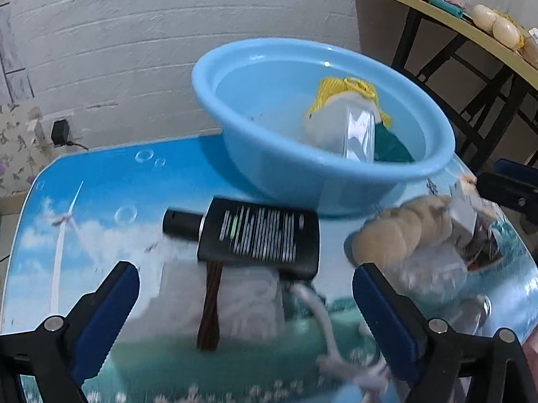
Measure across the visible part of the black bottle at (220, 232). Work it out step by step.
Physical size ~ 12.0 cm
Opposite edges: (162, 224), (319, 247)
Apparent size = sqrt((319 - 162)**2 + (247 - 224)**2) = 159 px
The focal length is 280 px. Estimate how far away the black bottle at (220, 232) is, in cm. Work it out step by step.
Distance from the camera = focal length * physical size / apparent size = 280 * 12.0 / 159 = 21.1 cm
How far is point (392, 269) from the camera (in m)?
0.19
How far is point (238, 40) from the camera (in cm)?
66.7
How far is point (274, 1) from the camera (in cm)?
60.6
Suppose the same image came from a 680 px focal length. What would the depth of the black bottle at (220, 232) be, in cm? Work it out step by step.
Distance from the camera = focal length * physical size / apparent size = 680 * 12.0 / 159 = 51.3 cm
